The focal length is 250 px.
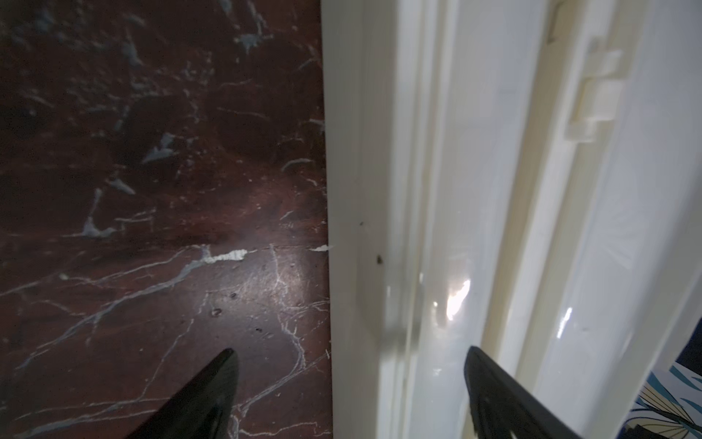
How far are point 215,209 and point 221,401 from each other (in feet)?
0.259

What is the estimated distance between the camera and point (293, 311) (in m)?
0.159

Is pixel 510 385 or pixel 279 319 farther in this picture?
pixel 279 319

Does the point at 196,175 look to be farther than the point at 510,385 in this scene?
Yes

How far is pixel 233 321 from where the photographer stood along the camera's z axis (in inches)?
5.70

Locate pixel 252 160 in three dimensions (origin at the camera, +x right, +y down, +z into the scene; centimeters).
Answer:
(-5.0, -2.8, 12.5)

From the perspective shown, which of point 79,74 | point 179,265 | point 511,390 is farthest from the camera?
point 179,265

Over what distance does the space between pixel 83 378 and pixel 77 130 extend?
11.3 cm

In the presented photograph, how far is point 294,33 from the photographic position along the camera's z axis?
0.383 ft

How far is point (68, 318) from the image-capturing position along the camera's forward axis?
0.369ft

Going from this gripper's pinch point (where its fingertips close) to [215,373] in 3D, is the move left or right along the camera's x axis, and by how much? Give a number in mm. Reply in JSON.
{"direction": "left", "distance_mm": 44}

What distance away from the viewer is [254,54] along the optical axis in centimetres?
11.3

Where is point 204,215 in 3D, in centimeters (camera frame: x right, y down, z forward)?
(-7.3, -0.2, 12.3)

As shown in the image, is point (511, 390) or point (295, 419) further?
point (295, 419)

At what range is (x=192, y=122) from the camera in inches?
4.37

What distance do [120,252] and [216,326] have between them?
60 mm

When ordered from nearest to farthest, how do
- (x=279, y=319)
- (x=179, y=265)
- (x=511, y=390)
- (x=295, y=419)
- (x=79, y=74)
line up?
(x=511, y=390) < (x=79, y=74) < (x=179, y=265) < (x=279, y=319) < (x=295, y=419)

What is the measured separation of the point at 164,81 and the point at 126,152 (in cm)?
3.3

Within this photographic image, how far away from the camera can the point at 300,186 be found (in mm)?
138

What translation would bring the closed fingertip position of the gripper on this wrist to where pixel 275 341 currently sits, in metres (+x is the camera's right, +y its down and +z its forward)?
(-0.049, 0.024, 0.064)

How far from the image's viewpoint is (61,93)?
9.3 cm

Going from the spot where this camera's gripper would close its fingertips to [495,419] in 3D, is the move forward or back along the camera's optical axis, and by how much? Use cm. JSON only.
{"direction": "back", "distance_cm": 1.7}

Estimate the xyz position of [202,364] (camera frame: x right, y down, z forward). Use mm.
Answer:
(-87, 80, 144)

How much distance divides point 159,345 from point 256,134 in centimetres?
11.7

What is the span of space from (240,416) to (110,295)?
0.362ft

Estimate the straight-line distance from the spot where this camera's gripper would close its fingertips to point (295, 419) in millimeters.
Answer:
136

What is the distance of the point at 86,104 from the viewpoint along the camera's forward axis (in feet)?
0.315
